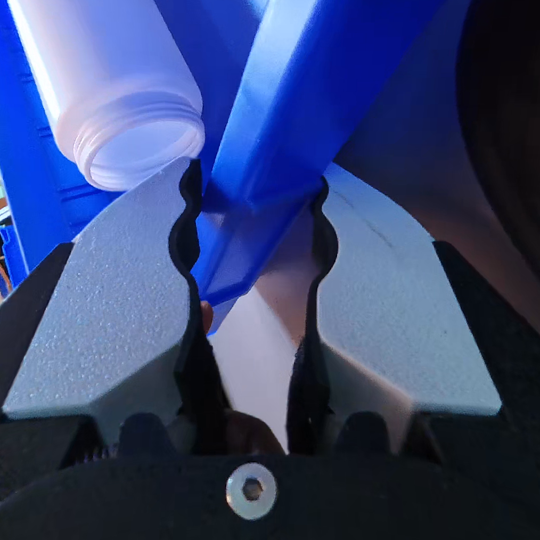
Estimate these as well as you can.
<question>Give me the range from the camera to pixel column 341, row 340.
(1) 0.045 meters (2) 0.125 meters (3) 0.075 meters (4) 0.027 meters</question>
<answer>3</answer>
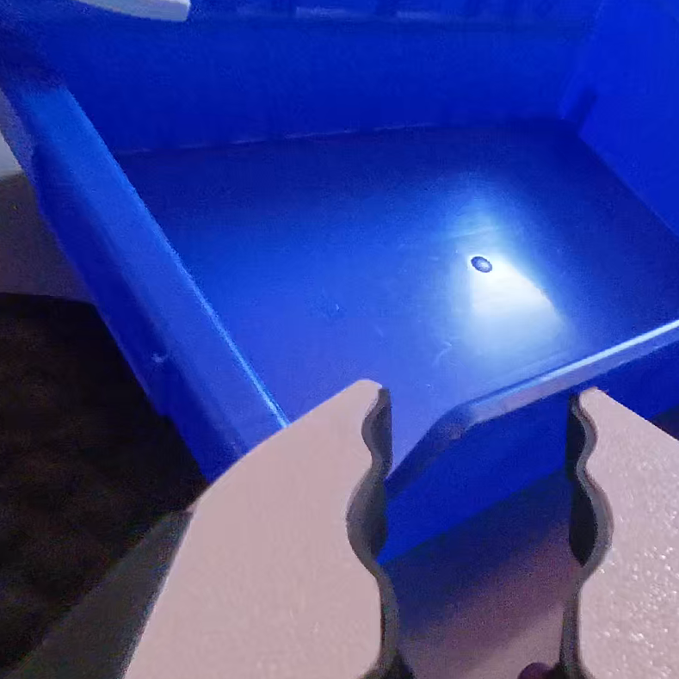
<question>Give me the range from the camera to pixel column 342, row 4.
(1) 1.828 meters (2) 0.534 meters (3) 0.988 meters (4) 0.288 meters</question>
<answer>4</answer>
